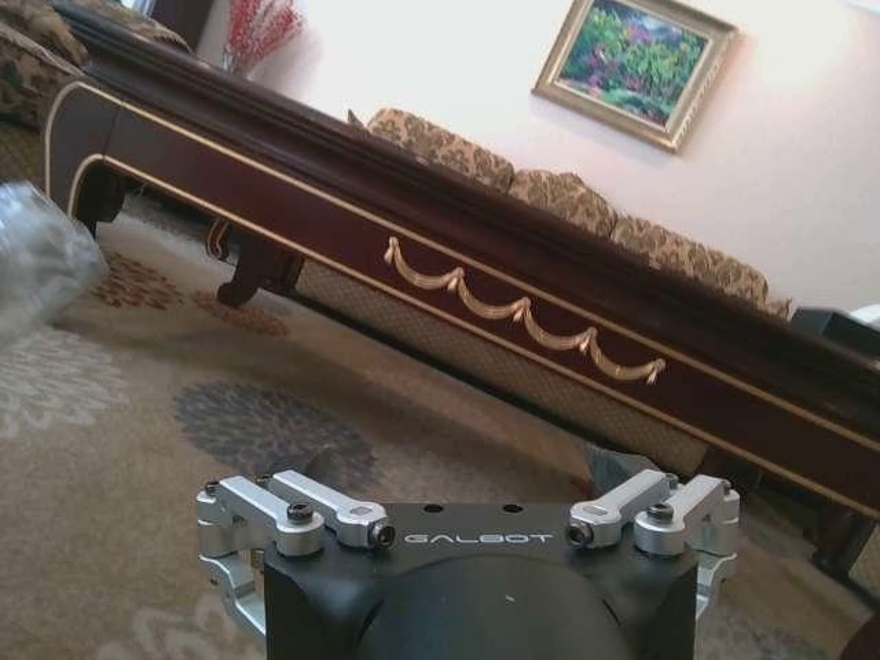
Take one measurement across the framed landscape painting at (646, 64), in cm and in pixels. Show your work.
Real span ≈ 79.1 cm
Opposite edges: (561, 27), (707, 91)
Apparent span = √((707 − 561)² + (91 − 27)²) = 159 px
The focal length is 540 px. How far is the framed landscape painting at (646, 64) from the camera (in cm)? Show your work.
Depth = focal length × real span ÷ apparent span = 540 × 79.1 ÷ 159 = 268.6 cm
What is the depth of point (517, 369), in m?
1.916
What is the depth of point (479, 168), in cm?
249.6
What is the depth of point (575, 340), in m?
0.806
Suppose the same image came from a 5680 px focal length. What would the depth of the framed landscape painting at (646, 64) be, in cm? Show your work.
Depth = focal length × real span ÷ apparent span = 5680 × 79.1 ÷ 159 = 2825.7 cm
